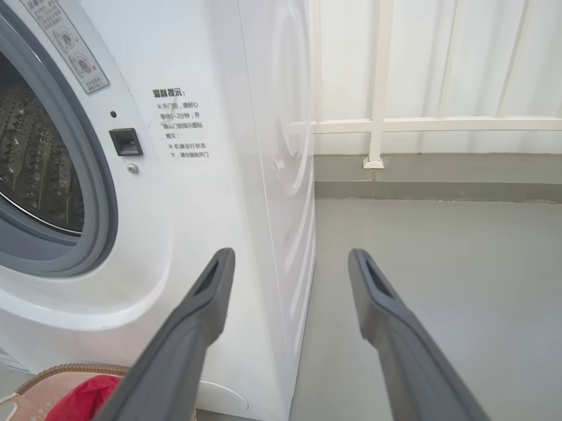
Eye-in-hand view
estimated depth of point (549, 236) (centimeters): 72.0
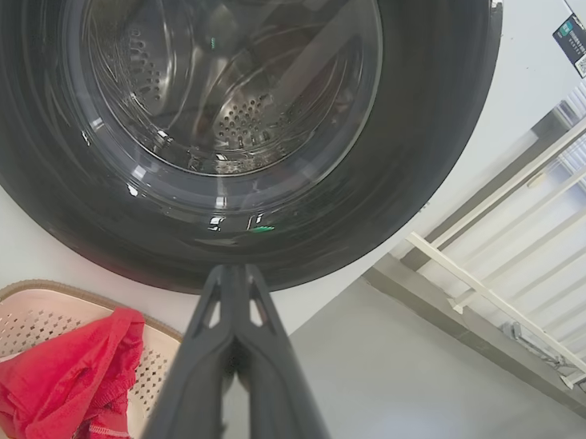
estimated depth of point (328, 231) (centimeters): 44.5
